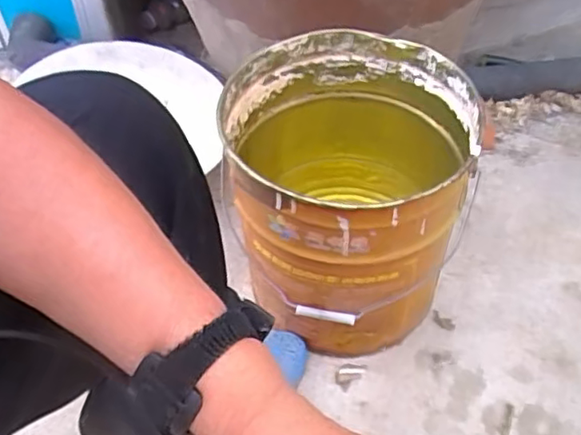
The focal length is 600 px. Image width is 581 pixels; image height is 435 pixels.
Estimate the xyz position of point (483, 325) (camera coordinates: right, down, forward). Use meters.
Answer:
(0.284, 0.157, 0.858)

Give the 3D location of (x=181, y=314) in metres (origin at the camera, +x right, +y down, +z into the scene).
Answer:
(-0.050, 0.045, 0.289)

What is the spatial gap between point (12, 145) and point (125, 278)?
0.089m

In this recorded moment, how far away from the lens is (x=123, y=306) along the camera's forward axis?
292 mm

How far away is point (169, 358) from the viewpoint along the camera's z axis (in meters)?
0.285

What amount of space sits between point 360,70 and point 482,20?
60.8cm

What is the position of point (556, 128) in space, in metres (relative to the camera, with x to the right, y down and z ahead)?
(0.517, -0.172, 1.104)

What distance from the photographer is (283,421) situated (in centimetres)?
27.4

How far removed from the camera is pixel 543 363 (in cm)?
82.7

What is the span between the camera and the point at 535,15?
120.5 centimetres

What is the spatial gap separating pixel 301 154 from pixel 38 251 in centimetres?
67.7

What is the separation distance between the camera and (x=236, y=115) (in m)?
0.733

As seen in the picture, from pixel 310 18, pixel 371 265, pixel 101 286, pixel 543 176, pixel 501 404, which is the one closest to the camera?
pixel 101 286

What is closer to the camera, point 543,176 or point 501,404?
point 501,404

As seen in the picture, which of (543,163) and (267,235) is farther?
(543,163)

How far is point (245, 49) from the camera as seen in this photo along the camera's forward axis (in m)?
1.002

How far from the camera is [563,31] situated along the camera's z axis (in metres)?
1.166

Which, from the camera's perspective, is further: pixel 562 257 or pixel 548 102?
pixel 548 102

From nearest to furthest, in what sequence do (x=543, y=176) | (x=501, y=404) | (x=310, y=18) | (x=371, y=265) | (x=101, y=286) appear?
1. (x=101, y=286)
2. (x=371, y=265)
3. (x=501, y=404)
4. (x=310, y=18)
5. (x=543, y=176)

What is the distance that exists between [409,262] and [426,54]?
0.270 meters

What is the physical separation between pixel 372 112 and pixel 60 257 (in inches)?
24.54

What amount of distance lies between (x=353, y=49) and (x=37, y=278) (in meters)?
0.574

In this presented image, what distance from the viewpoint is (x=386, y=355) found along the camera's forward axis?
0.846 metres
